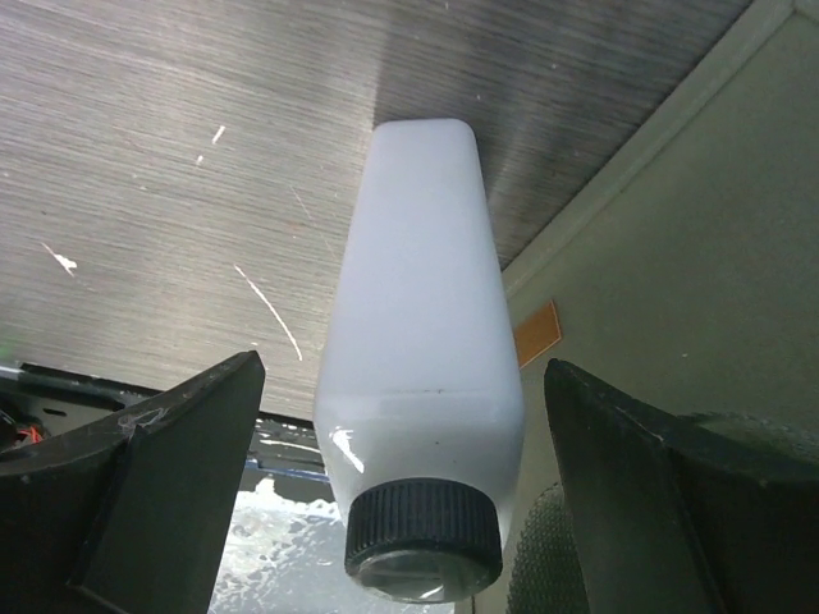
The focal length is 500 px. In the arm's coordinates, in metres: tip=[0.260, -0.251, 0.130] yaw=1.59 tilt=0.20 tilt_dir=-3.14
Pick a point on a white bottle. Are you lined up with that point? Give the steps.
White bottle: at (419, 418)
Spot straight below the gripper: (402, 366)
Gap right in the image ≈ 0.003 m
Gap up in the image ≈ 0.026 m, after correcting for the viewing angle (in raw pixels, the point is below the landing spot)
Image right, in the arm's axes = (cos(yaw), sin(yaw)) = (cos(1.59), sin(1.59)) = (-0.019, 1.000)
Image up, in the arm's axes = (-sin(yaw), cos(yaw)) = (-1.000, -0.019)
Move = gap right × image right + gap up × image up = 0.003 × (-0.019, 1.000) + 0.026 × (-1.000, -0.019) = (-0.026, 0.003) m
Target = tip + move = (0.260, -0.251) + (-0.026, 0.003) = (0.234, -0.248) m
Distance to move = √((-0.026)² + 0.003²) = 0.026 m
Lined up (within 0.02 m)? 0.026 ≥ 0.02, so no
